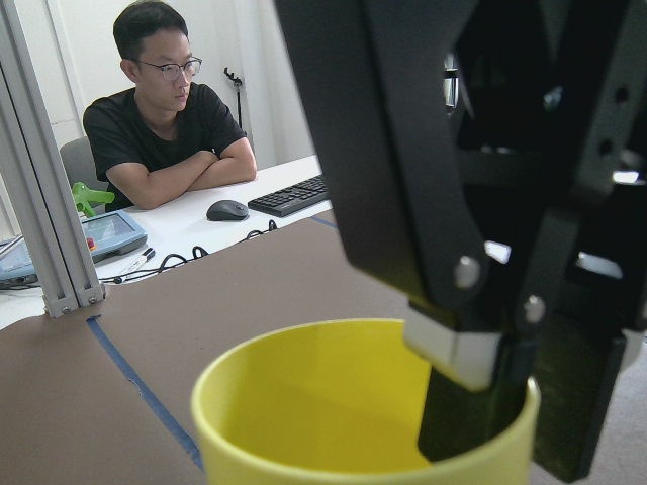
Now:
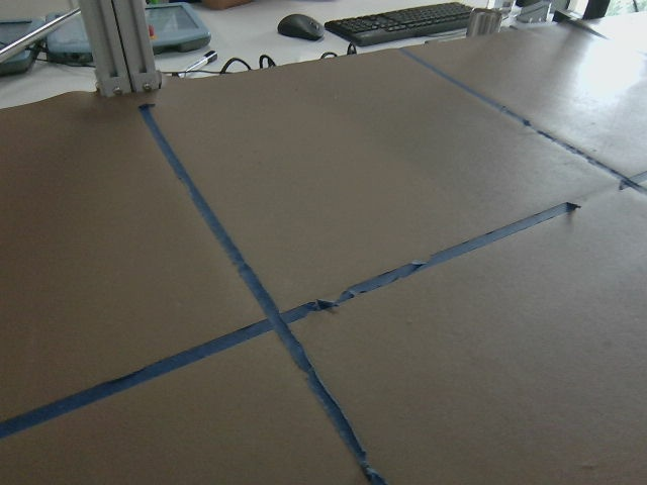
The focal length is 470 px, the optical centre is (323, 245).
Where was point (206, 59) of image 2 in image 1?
[145, 257]
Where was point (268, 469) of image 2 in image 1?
out of view
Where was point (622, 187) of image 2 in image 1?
hidden
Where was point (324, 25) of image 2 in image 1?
[247, 205]
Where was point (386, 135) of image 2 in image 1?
[311, 297]
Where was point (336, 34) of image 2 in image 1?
[258, 211]
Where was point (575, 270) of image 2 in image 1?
hidden
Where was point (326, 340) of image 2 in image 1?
out of view
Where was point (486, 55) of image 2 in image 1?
hidden
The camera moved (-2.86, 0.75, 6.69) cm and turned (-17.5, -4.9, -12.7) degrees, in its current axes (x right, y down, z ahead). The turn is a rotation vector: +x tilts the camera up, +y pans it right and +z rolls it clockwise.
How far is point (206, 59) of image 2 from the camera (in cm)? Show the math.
Match in image 1: (145, 257)
Lens distortion: small
Without the rotation = (145, 257) rotated by (17.5, 4.9, 12.7) degrees = (200, 76)
Parallax in y = 76 - 59 = 17 px
Pixels from centre = 76 - 245 = -169 px
Depth = (focal length * move down - pixels from centre * move ahead) / parallax = (470 * 0.75 - (-169) * 6.69) / 17 = (352.5 - (-1130.61)) / 17 = 1483.11 / 17 = 87.2 cm
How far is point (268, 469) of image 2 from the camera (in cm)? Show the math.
Match in image 1: out of view, so can't triangulate
Estimated depth: about 24.3 cm
